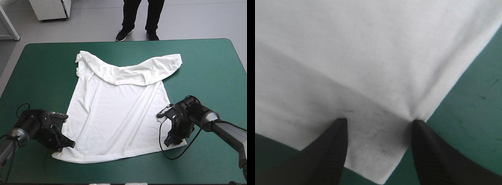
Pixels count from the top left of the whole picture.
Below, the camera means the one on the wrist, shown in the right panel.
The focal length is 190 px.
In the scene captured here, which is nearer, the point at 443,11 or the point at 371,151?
the point at 443,11

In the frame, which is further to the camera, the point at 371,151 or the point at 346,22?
the point at 371,151

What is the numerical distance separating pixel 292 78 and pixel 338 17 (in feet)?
0.136

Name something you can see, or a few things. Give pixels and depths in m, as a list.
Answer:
- T-shirt [370, 57]: 0.097 m

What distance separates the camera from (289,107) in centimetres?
11.0

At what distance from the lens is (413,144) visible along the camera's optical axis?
4.61 inches

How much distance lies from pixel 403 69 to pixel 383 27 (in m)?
0.024

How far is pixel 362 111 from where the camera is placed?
0.368 ft

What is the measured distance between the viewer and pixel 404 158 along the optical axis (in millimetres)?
130

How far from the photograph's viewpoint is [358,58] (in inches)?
3.84

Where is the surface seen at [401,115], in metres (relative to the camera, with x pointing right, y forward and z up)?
(0.014, 0.114, -0.019)

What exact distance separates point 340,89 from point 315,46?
2.6 cm

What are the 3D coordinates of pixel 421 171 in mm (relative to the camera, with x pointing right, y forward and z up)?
(23, 103, -47)

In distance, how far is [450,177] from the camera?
6.4cm

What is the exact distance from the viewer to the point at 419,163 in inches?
4.10

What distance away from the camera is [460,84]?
0.103 m
